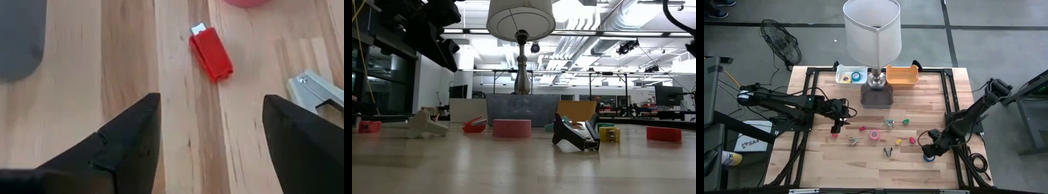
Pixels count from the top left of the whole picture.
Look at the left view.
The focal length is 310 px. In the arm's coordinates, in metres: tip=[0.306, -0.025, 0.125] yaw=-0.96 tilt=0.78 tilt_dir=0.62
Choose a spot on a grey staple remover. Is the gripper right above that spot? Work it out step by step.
Grey staple remover: pixel (331, 93)
Going straight down, the gripper lands at: (202, 158)
Gap right in the image: about 0.090 m
Gap up in the image: about 0.040 m
Image right, in the arm's axes = (cos(yaw), sin(yaw)) = (cos(-0.96), sin(-0.96)) = (0.574, -0.819)
Image up, in the arm's axes = (-sin(yaw), cos(yaw)) = (0.819, 0.574)
Move = gap right * image right + gap up * image up = 0.090 * (0.574, -0.819) + 0.040 * (0.819, 0.574) = (0.084, -0.051) m
Goal = tip + move = (0.306, -0.025) + (0.084, -0.051) = (0.390, -0.076) m
Length of the move = sqrt(0.084^2 + (-0.051)^2) = 0.098 m
Lined up (within 0.02 m)? 0.098 >= 0.02, so no
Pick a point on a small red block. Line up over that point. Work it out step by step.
Small red block: pixel (211, 55)
Going straight down, the gripper lands at: (202, 158)
Gap right in the image: about 0.007 m
Gap up in the image: about 0.068 m
Image right, in the arm's axes = (cos(yaw), sin(yaw)) = (cos(-0.96), sin(-0.96)) = (0.574, -0.819)
Image up, in the arm's axes = (-sin(yaw), cos(yaw)) = (0.819, 0.574)
Move = gap right * image right + gap up * image up = 0.007 * (0.574, -0.819) + 0.068 * (0.819, 0.574) = (0.060, 0.033) m
Goal = tip + move = (0.306, -0.025) + (0.060, 0.033) = (0.366, 0.008) m
Length of the move = sqrt(0.060^2 + 0.033^2) = 0.068 m
Lined up before the move (within 0.02 m)? 0.068 >= 0.02, so no
